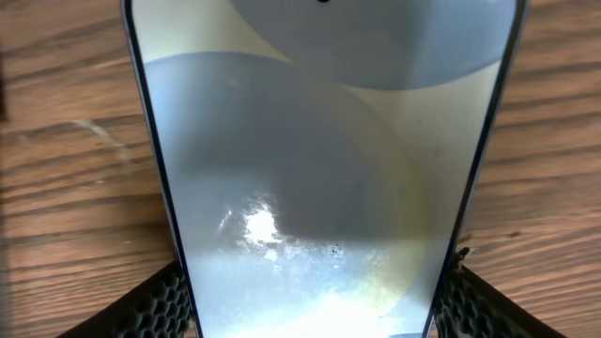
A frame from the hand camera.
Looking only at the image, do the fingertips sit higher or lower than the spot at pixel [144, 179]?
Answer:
lower
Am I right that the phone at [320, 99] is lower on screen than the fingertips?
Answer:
no
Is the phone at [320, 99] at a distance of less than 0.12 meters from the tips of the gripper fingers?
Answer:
yes
